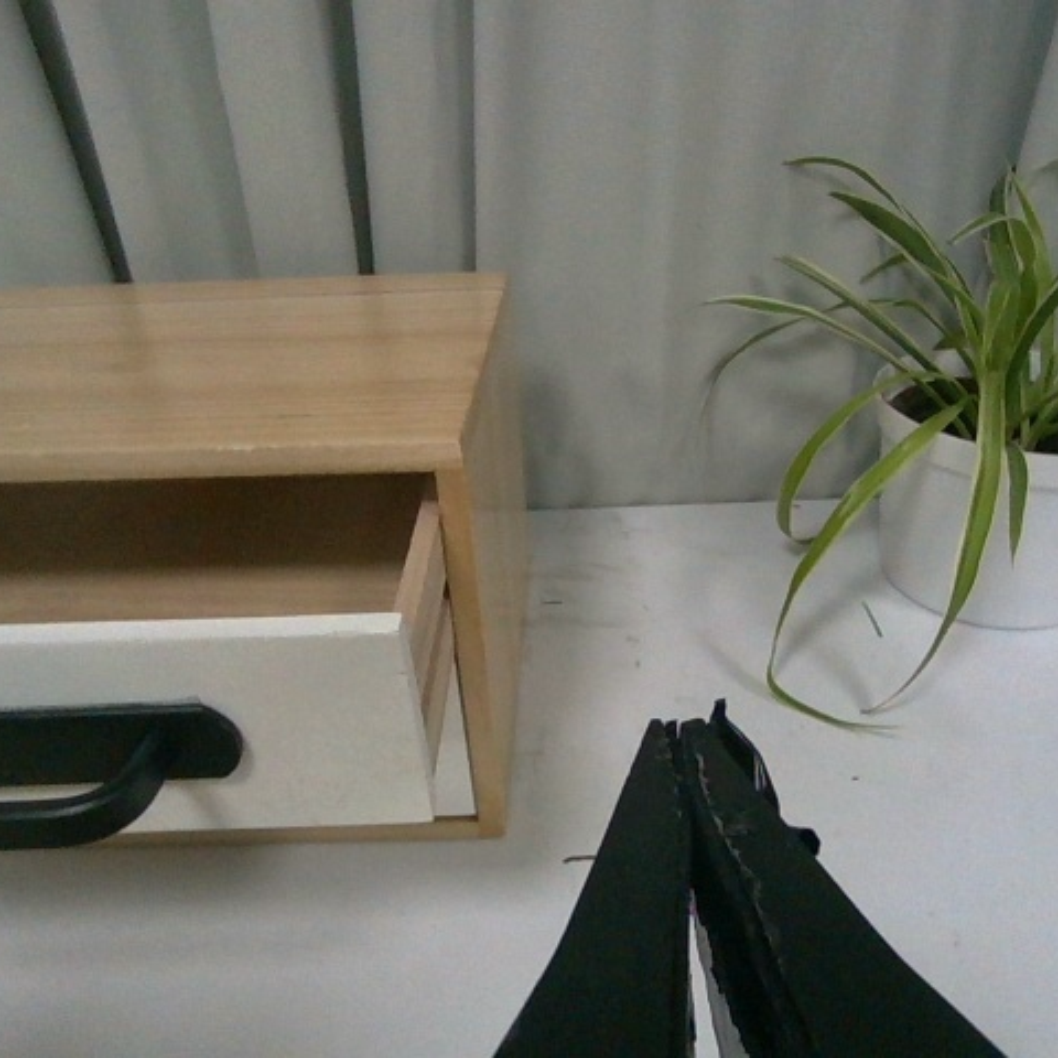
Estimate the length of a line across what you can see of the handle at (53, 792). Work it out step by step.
Physical size: about 4.0 cm
Endpoints: (49, 709), (56, 848)
Size in pixels = sqrt((56 - 49)^2 + (848 - 709)^2) = 139 px
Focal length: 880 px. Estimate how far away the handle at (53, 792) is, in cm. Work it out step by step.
Depth = focal length * physical size / size in pixels = 880 * 4.0 / 139 = 25.3 cm
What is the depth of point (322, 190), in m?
0.552
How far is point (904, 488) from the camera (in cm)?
56.0
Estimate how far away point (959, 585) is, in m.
0.473
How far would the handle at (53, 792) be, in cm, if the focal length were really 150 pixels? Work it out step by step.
Depth = focal length * physical size / size in pixels = 150 * 4.0 / 139 = 4.3 cm
